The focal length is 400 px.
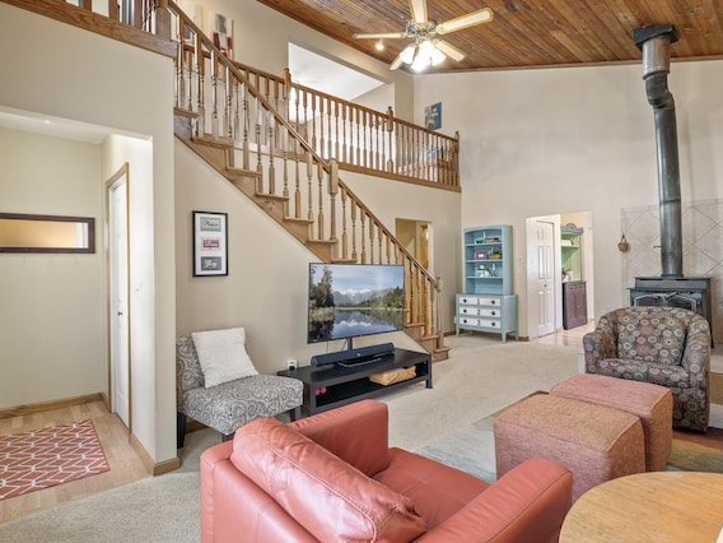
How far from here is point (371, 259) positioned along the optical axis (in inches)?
178

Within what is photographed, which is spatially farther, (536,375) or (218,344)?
(536,375)

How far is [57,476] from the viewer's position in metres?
2.59

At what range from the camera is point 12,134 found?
371 cm

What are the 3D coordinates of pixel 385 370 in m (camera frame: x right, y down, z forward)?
(0.22, 0.92, 3.74)

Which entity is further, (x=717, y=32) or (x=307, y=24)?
(x=307, y=24)

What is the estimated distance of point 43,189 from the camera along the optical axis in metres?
3.83

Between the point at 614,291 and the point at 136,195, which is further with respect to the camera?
the point at 614,291

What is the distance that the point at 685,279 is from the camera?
4.48 metres

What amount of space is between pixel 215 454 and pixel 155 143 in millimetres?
2036

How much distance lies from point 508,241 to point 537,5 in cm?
342

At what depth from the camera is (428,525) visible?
4.51ft

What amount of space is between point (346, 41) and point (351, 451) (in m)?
7.16

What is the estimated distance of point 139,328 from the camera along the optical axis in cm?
285

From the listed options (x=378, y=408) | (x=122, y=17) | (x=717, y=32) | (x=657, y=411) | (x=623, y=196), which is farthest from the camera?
(x=623, y=196)

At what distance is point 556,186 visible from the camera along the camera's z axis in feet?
20.6

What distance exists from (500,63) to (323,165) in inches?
168

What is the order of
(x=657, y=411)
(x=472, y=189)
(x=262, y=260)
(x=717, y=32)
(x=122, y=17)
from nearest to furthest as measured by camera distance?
1. (x=657, y=411)
2. (x=122, y=17)
3. (x=262, y=260)
4. (x=717, y=32)
5. (x=472, y=189)

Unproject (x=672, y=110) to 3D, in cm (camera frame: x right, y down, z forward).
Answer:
(365, -189, 467)

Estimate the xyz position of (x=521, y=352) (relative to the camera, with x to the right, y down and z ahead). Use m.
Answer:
(2.32, 1.17, 5.81)

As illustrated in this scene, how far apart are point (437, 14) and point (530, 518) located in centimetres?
561

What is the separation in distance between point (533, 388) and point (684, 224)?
3.06 m

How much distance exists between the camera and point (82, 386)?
3.98m
